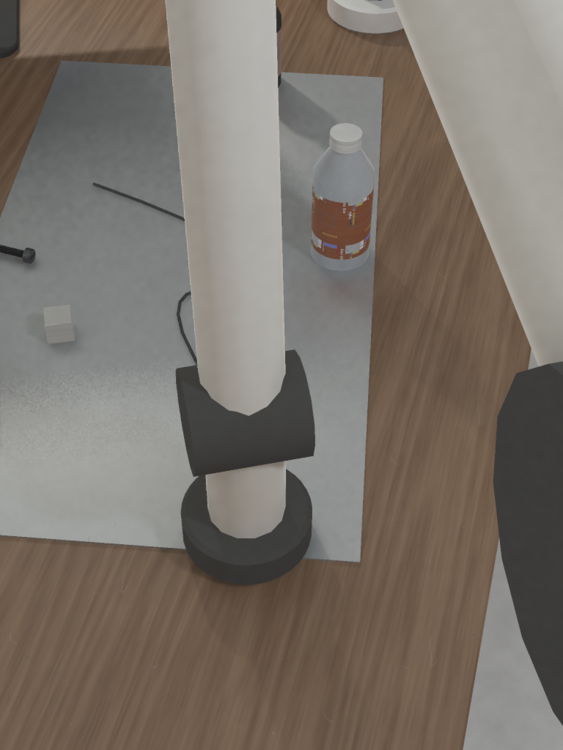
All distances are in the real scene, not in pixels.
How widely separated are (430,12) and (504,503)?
0.379 ft

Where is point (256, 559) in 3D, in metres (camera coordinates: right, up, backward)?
(-0.019, -0.142, -0.902)

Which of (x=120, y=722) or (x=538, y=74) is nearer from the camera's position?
(x=538, y=74)

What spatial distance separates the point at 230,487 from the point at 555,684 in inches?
24.97

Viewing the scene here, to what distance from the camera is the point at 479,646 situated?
89.3 centimetres

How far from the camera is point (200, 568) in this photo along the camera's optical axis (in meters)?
0.931

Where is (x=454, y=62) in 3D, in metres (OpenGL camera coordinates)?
(0.039, 0.071, -0.268)

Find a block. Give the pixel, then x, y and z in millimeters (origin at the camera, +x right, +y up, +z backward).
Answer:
(59, 324), at (-206, 47, -1088)

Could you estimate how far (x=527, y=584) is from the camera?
0.818 feet

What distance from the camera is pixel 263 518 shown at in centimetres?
90.1

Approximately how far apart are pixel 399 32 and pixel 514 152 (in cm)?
130.0

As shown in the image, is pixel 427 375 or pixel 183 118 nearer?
pixel 183 118

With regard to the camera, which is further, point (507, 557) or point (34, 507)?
point (34, 507)

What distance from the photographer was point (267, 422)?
0.815 meters

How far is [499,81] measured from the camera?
0.838 ft

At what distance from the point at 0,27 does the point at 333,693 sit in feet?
3.227

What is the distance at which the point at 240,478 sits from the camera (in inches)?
33.80

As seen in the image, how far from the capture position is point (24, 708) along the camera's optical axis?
855 mm
